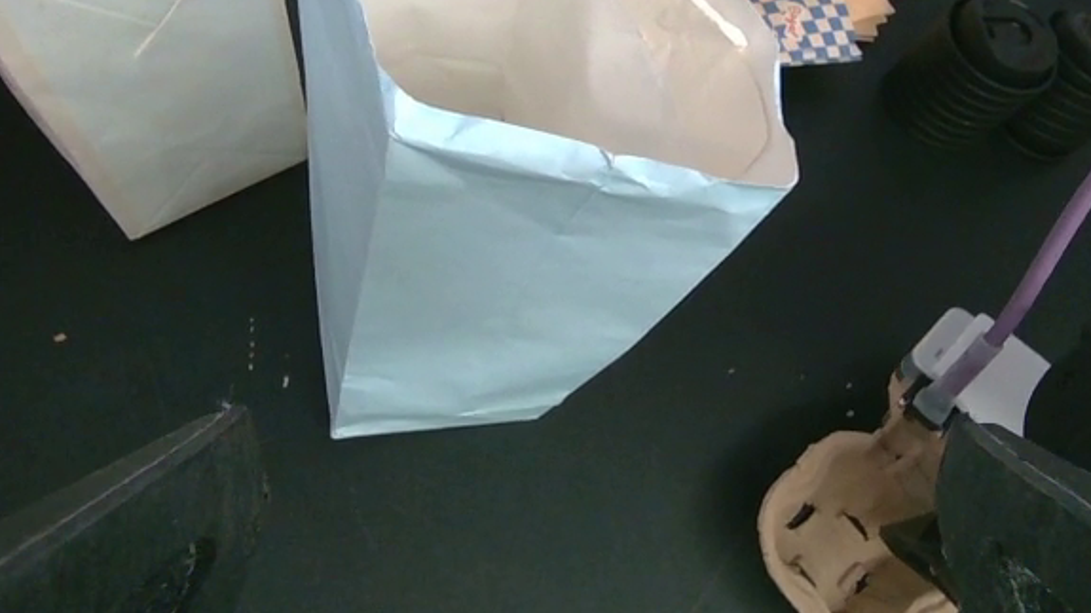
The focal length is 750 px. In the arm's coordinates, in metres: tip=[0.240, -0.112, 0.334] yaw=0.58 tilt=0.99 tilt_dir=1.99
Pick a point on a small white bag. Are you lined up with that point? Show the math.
Small white bag: pixel (143, 42)
Where the gripper would land if lowered straight down: (452, 581)
Offset right in the picture: about -0.158 m
Offset up in the picture: about 0.195 m
Picture right, in the arm's axes = (cos(yaw), sin(yaw)) = (cos(0.58), sin(0.58)) = (0.836, 0.548)
Picture up, in the arm's axes = (-sin(yaw), cos(yaw)) = (-0.548, 0.836)
Move = offset right * picture right + offset up * picture up = -0.158 * (0.836, 0.548) + 0.195 * (-0.548, 0.836) = (-0.239, 0.076) m
Goal = tip + move = (0.240, -0.112) + (-0.239, 0.076) = (0.001, -0.036) m
Distance to move = sqrt((-0.239)^2 + 0.076^2) = 0.251 m
Lined up (within 0.02 m)? 0.251 >= 0.02, so no
